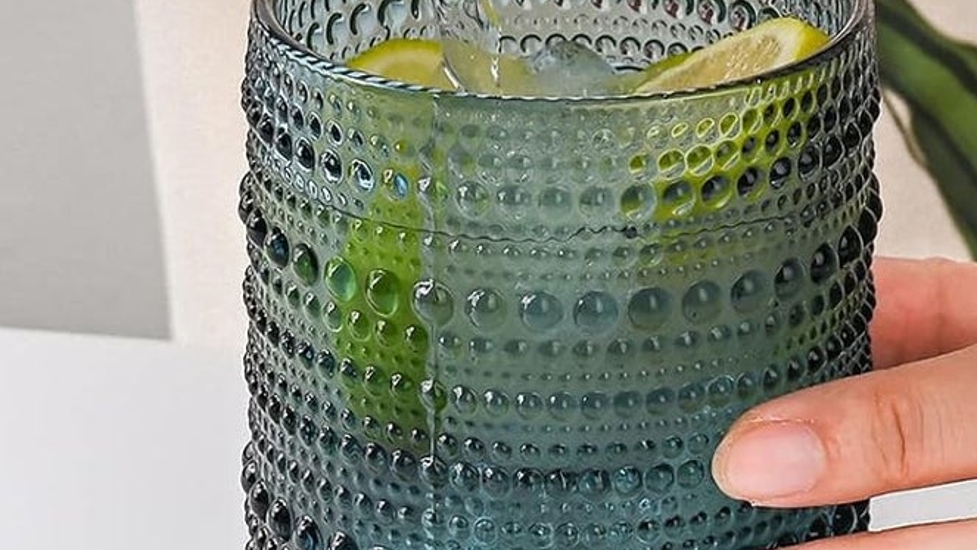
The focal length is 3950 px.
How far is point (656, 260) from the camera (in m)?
0.489
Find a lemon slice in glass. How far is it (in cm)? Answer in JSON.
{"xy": [734, 56], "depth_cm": 52.1}
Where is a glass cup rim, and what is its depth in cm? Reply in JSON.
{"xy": [568, 102], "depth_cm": 48.2}
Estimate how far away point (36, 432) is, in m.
0.638
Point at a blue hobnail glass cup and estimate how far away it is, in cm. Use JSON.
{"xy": [535, 357], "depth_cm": 48.9}
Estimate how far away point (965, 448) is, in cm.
50.3
